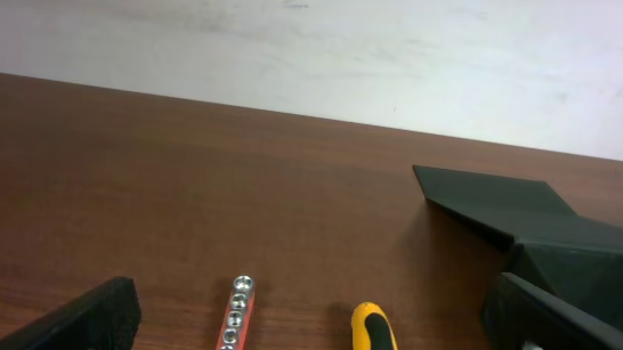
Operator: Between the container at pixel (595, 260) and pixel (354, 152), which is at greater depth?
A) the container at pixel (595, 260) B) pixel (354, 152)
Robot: B) pixel (354, 152)
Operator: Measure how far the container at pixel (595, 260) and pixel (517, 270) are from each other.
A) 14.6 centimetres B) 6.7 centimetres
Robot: B) 6.7 centimetres
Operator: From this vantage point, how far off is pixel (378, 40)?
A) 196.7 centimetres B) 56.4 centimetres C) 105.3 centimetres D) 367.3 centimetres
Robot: B) 56.4 centimetres
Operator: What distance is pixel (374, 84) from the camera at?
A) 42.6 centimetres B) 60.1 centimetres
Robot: B) 60.1 centimetres
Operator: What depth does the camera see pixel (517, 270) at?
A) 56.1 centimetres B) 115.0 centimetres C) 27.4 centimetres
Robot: C) 27.4 centimetres
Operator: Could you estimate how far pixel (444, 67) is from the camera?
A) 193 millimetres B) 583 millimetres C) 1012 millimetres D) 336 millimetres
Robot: B) 583 millimetres
